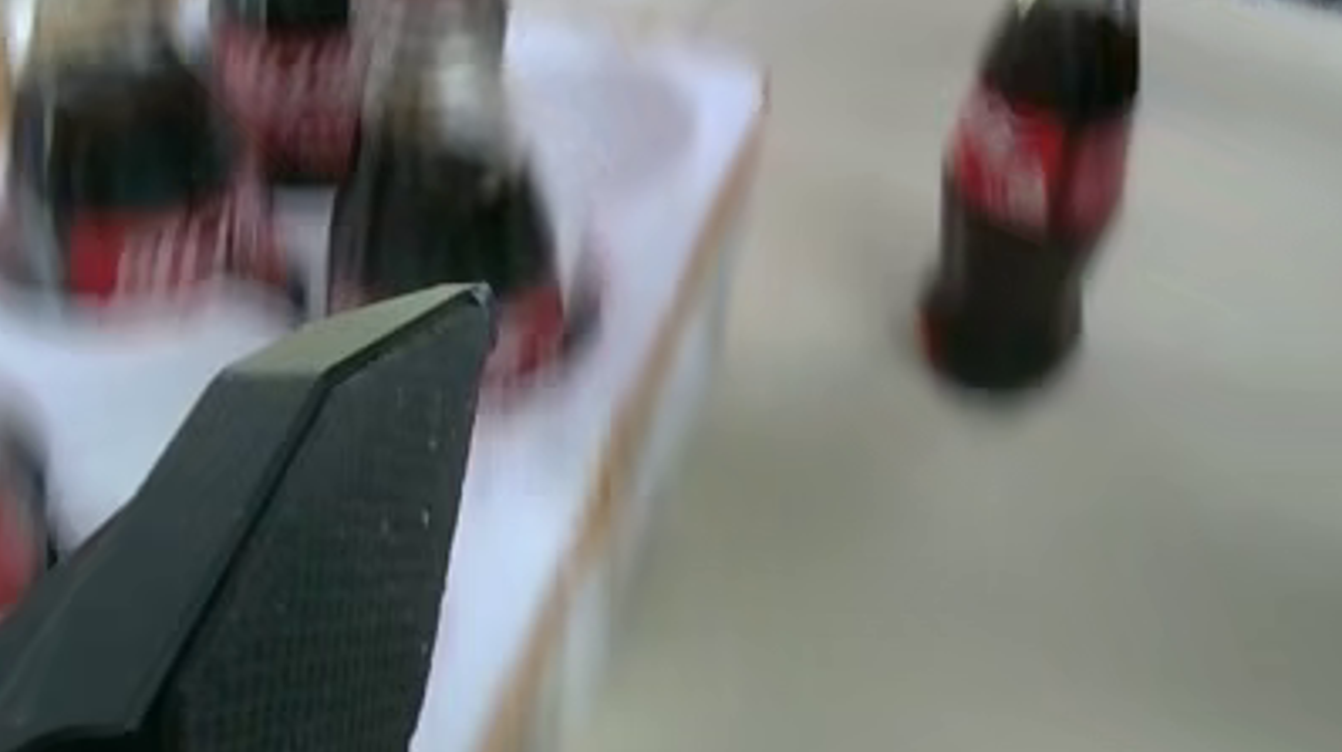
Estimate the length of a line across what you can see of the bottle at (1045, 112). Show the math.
True span ≈ 4.3 cm
Edges: (970, 100), (1126, 126)
Span in the image = √((1126 − 970)² + (126 − 100)²) = 158 px
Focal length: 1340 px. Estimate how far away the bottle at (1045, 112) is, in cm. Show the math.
Depth = focal length × true span / span in the image = 1340 × 4.3 / 158 = 36.5 cm
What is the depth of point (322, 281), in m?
0.304
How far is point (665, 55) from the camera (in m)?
0.378
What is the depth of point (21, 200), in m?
0.262
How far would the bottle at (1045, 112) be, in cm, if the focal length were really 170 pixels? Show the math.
Depth = focal length × true span / span in the image = 170 × 4.3 / 158 = 4.6 cm
